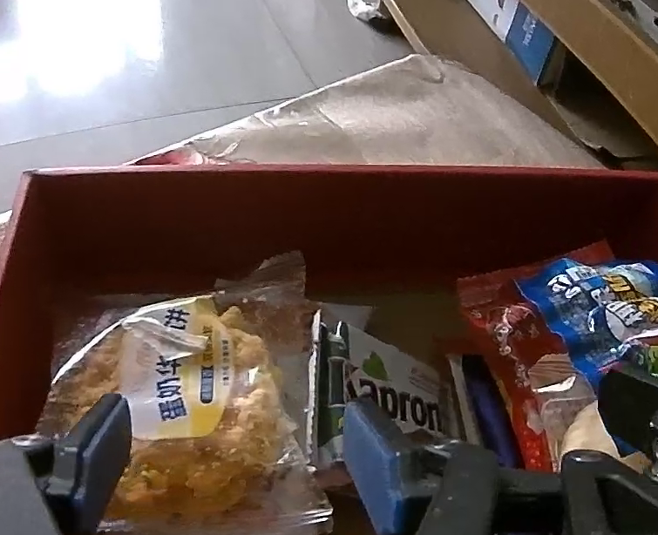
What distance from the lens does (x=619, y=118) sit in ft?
2.09

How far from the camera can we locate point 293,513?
7.07 inches

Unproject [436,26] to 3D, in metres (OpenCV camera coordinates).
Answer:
(0.137, -0.291, 0.746)

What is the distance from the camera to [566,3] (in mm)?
480

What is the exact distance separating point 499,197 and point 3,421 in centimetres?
20.1

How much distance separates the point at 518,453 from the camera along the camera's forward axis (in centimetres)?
21.7

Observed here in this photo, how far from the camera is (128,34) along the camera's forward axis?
91.3 cm

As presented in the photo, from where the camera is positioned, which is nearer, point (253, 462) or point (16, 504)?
point (16, 504)

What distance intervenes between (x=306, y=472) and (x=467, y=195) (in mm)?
128

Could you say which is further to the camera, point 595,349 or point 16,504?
point 595,349

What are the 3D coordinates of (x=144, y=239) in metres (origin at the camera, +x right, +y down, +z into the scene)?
(-0.073, -0.011, 0.249)

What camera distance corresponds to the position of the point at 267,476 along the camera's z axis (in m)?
0.18

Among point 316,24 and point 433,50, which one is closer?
point 433,50

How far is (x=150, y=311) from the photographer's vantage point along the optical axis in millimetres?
205

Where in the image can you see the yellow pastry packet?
(189,405)

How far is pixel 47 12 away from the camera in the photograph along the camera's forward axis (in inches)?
37.15

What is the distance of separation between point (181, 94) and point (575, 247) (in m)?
0.66

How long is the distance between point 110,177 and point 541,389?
16.8 cm
